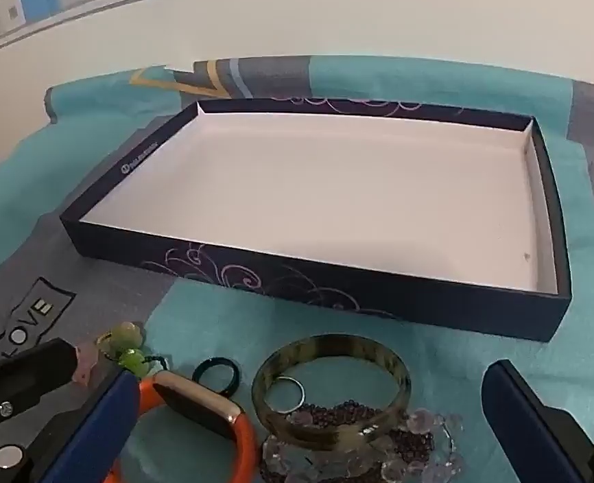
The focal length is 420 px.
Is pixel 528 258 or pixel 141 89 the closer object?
pixel 528 258

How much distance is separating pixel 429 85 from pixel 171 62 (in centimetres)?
30.4

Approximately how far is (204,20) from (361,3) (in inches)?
7.01

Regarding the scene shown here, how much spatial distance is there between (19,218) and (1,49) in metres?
0.482

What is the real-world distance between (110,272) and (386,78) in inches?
11.53

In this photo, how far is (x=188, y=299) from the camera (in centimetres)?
22.2

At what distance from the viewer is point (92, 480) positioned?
7.4 centimetres

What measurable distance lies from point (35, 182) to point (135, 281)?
0.242 meters

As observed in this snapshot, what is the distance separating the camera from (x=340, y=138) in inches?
13.09

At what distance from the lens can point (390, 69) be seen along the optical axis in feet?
1.204

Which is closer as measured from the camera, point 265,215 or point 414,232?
point 414,232

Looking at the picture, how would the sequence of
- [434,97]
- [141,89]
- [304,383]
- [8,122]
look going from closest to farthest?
[304,383] → [434,97] → [141,89] → [8,122]

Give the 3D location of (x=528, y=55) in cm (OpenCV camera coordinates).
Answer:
(21.0, -17.2, 31.6)

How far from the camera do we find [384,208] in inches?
10.14

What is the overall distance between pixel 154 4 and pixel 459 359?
482 mm

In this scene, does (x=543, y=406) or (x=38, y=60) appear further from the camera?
(x=38, y=60)

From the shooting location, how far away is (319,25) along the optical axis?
37.9 centimetres

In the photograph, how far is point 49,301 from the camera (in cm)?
23.5

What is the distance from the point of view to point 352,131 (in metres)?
0.332

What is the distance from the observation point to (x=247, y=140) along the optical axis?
0.353m

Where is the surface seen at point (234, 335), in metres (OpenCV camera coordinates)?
(-0.031, 0.045, 0.200)

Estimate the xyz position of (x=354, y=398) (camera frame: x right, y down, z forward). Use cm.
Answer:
(2.4, 6.5, 16.4)

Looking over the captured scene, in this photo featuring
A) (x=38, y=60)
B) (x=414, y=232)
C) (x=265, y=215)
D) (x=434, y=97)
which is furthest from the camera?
(x=38, y=60)
